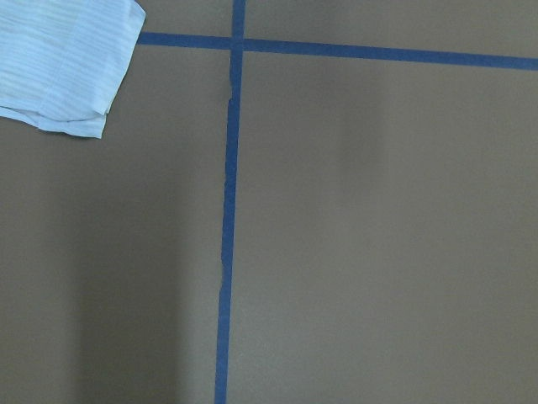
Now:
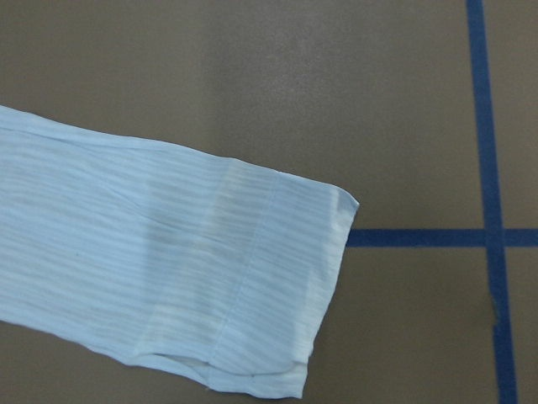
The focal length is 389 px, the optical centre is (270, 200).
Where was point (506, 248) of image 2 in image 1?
[243, 51]
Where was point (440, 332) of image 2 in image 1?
[194, 102]
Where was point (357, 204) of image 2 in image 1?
[145, 13]
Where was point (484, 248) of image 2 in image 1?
[229, 50]
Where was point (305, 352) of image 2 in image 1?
[102, 106]
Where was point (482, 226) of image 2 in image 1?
[230, 36]
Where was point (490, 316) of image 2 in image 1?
[227, 94]
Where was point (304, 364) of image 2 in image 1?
[102, 115]
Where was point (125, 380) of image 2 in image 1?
out of view
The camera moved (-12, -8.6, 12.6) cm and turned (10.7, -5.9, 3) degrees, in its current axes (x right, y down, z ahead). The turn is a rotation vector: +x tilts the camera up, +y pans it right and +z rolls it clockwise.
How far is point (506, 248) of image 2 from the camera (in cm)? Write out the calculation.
In image 1: (243, 51)
Lens distortion: small
Without the rotation = (243, 51) rotated by (-10.7, 5.9, -3) degrees = (278, 130)
Shift in x = 278 - 506 = -228 px
Pixels from centre = 278 - 270 = 8 px
Depth = (focal length * move right - pixels from centre * move ahead) / shift = (389 * (-12) - 8 * 12.6) / (-228) = (-4668 - 100.8) / (-228) = -4768.8 / (-228) = 20.9 cm
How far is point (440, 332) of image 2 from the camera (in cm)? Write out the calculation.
In image 1: (194, 102)
Lens distortion: small
Without the rotation = (194, 102) rotated by (-10.7, 5.9, -3) degrees = (234, 180)
Shift in x = 234 - 440 = -206 px
Pixels from centre = 234 - 270 = -36 px
Depth = (focal length * move right - pixels from centre * move ahead) / shift = (389 * (-12) - (-36) * 12.6) / (-206) = (-4668 - (-453.6)) / (-206) = -4214.4 / (-206) = 20.5 cm
